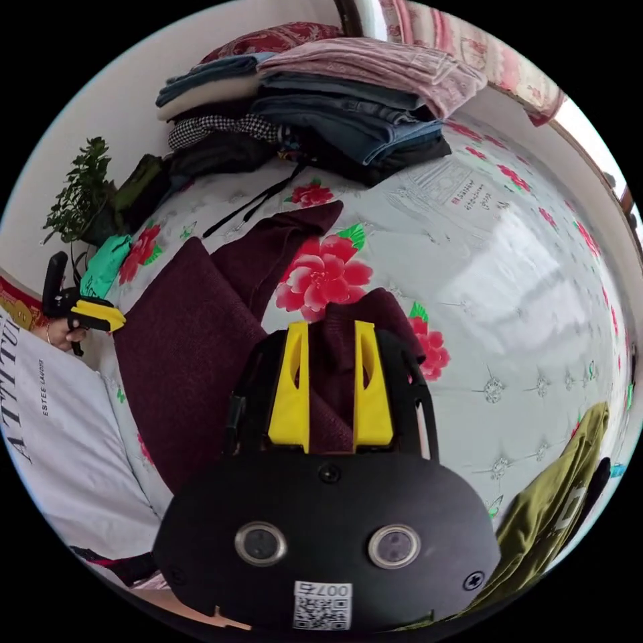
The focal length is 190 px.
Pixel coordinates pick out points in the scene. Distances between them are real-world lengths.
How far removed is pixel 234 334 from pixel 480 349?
0.459m

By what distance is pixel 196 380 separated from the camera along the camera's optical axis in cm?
30.5

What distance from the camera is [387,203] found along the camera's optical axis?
402 mm

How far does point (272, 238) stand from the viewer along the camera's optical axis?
383 mm

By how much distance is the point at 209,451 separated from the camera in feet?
0.874

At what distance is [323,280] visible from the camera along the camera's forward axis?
1.182 feet

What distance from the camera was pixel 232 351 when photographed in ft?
0.994

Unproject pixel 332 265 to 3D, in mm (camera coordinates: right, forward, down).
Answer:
(21, 367, -126)

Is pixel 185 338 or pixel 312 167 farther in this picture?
pixel 312 167

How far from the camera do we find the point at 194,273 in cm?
35.7

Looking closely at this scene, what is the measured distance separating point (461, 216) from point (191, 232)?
2.597 ft

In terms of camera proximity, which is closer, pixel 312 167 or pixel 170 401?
pixel 170 401

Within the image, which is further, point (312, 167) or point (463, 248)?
point (312, 167)

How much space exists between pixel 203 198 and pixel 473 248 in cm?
87.7

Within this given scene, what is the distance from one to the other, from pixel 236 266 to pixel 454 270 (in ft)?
1.550

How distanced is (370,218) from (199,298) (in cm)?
41.9

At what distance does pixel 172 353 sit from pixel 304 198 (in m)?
0.498

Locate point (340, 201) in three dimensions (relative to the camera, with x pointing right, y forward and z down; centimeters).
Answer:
(4.4, 38.5, -29.7)

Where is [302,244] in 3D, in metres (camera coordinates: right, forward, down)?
(-0.043, 0.386, -0.183)

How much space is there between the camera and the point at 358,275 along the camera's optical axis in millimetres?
354

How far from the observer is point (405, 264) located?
0.348m
